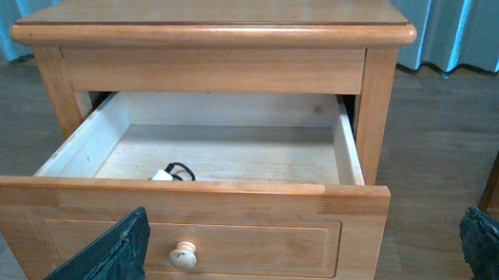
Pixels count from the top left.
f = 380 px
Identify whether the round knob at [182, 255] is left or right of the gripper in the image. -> left
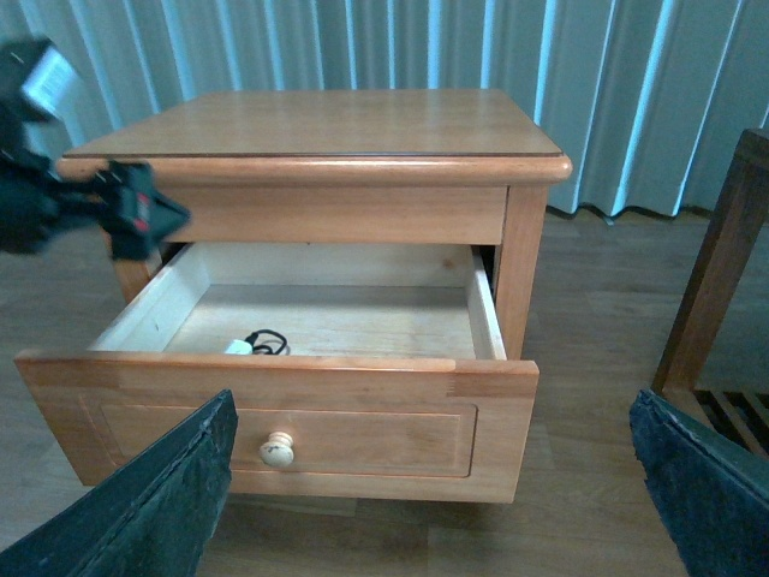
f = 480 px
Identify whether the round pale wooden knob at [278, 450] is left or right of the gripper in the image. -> left
